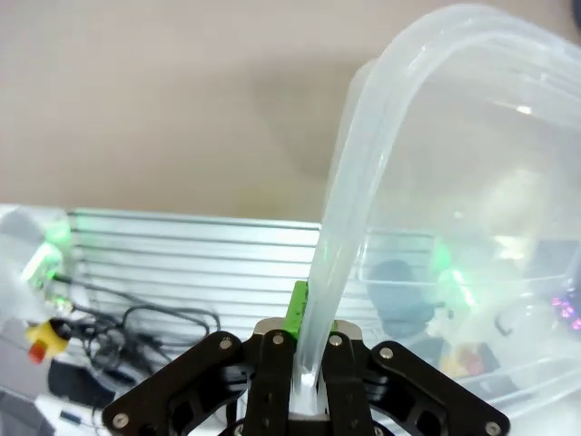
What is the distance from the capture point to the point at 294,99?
252 mm

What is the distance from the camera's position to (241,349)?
102 mm

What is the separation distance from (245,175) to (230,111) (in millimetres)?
58

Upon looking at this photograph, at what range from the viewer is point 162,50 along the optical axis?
22.4 centimetres

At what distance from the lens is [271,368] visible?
0.307ft

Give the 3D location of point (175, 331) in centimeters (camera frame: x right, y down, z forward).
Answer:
(-21.0, 19.9, 55.7)

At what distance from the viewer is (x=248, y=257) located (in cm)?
49.5

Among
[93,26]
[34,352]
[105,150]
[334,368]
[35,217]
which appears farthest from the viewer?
[34,352]

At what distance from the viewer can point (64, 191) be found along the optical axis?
10.85 inches

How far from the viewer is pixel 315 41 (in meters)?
0.229

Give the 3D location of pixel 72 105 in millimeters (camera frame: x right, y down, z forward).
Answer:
(-196, -105, 236)

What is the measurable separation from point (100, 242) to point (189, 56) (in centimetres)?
36.1

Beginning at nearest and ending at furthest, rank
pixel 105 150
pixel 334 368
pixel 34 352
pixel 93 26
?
pixel 334 368
pixel 93 26
pixel 105 150
pixel 34 352

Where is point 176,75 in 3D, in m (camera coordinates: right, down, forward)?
(-0.091, -0.118, 0.236)

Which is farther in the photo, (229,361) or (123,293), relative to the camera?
(123,293)

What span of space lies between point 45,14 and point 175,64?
0.147 metres

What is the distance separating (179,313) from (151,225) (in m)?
0.174

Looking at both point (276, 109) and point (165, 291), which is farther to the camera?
point (165, 291)

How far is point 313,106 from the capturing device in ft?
0.840

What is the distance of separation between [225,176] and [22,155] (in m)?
0.222

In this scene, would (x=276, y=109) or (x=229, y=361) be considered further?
(x=276, y=109)

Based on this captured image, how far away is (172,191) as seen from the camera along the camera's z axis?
28.6 cm

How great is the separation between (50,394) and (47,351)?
0.524 feet
